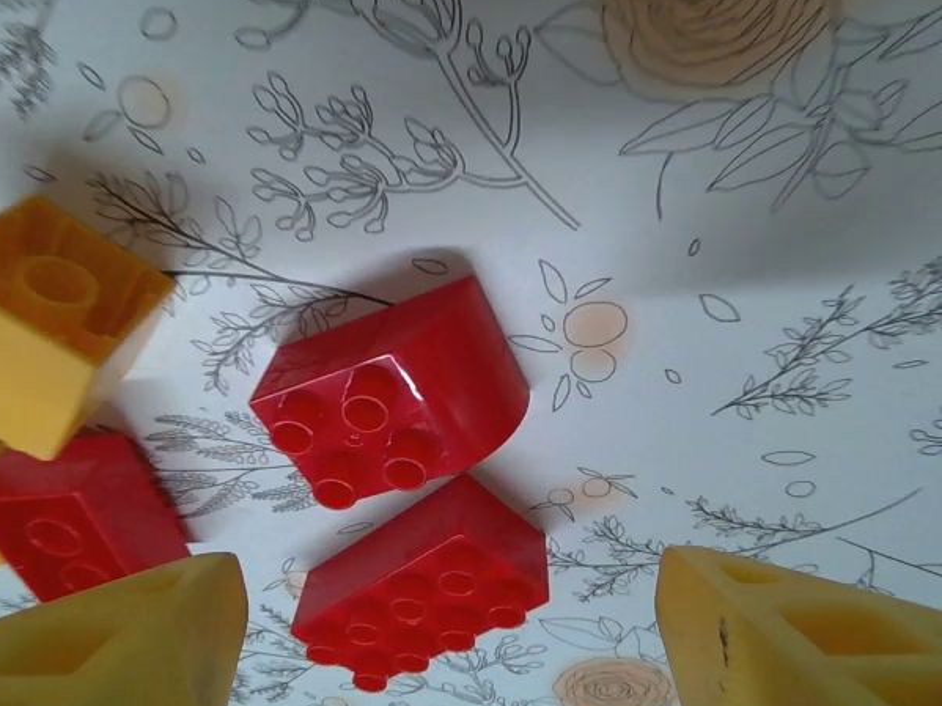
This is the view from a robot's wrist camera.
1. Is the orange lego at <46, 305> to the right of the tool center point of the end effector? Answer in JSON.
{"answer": false}
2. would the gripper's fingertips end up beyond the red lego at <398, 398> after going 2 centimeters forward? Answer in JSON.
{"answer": false}
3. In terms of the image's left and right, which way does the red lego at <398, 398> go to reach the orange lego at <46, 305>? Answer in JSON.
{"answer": "left"}
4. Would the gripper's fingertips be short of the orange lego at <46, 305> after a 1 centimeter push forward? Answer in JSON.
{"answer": true}
